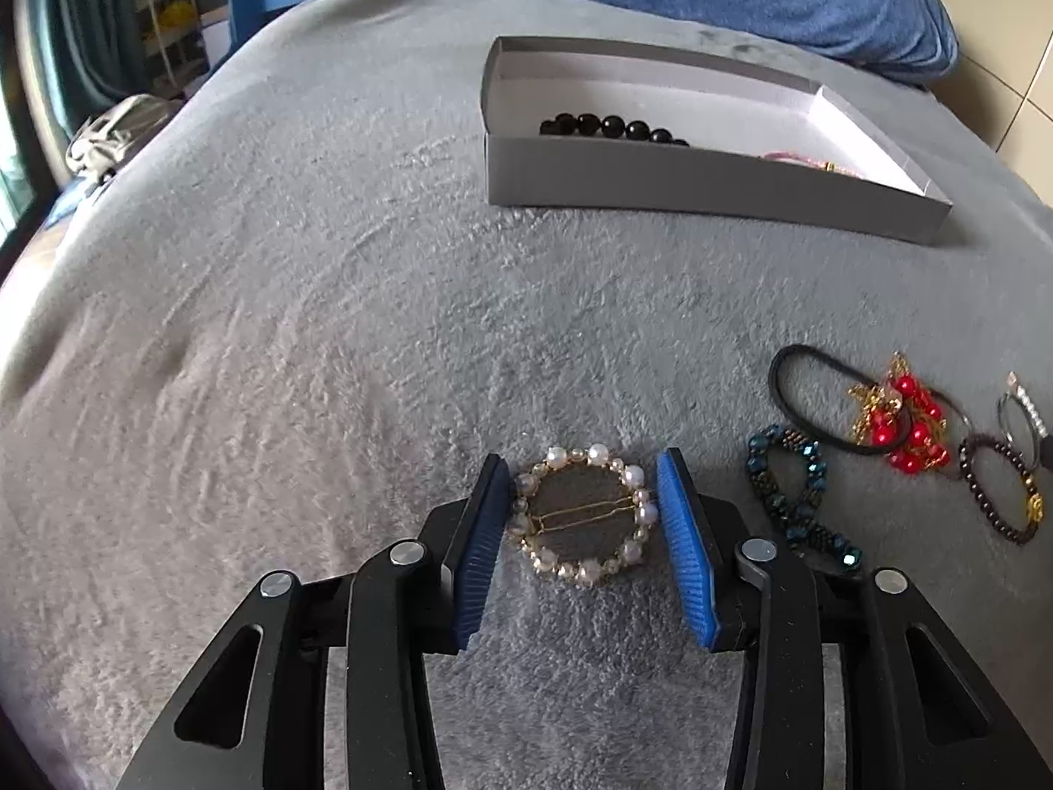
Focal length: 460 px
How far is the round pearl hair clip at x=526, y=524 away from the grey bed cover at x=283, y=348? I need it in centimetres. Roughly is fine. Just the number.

11

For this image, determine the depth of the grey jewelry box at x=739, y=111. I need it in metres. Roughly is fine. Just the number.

0.32

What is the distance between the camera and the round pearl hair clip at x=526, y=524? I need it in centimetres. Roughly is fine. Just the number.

11

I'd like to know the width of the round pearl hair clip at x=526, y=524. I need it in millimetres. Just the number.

37

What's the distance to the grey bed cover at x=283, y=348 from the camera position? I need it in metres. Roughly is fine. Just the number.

0.14

